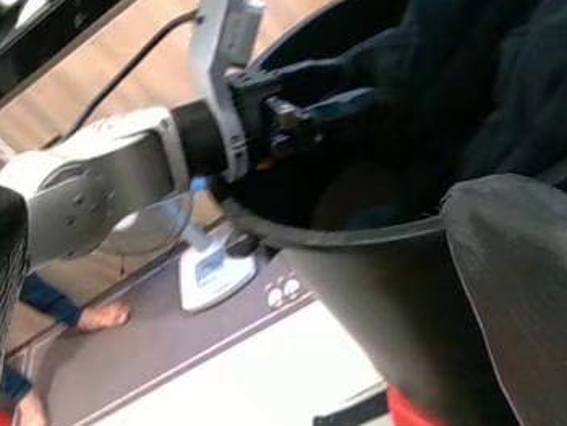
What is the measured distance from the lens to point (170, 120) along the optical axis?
36.6cm

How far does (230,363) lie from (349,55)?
0.950m

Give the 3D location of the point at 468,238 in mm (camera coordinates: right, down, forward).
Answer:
(27, 4, 98)

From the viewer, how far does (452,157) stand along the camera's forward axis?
400 millimetres

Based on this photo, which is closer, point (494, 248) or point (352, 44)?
point (494, 248)

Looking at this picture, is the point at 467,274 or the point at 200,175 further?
the point at 200,175

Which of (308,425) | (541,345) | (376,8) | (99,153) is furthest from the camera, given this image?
(308,425)

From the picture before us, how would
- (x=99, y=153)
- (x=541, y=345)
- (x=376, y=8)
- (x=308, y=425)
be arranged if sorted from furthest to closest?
1. (x=308, y=425)
2. (x=376, y=8)
3. (x=99, y=153)
4. (x=541, y=345)

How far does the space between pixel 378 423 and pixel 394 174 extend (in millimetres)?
599

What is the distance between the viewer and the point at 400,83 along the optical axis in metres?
0.396

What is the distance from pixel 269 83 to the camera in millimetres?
392

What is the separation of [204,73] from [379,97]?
0.111m

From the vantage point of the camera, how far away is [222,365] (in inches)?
50.76

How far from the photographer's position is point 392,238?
316mm

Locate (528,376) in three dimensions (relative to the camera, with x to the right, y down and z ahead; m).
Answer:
(0.031, 0.021, 0.086)

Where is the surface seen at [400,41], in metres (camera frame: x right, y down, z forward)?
(0.070, -0.105, 0.395)

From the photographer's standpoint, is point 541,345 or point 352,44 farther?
point 352,44

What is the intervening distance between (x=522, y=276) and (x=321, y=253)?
0.255 meters

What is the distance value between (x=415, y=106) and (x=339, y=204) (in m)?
0.108

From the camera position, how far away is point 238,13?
0.375 m

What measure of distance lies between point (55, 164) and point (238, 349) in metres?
1.013

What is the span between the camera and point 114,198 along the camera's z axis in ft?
1.120

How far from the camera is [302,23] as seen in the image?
533 mm
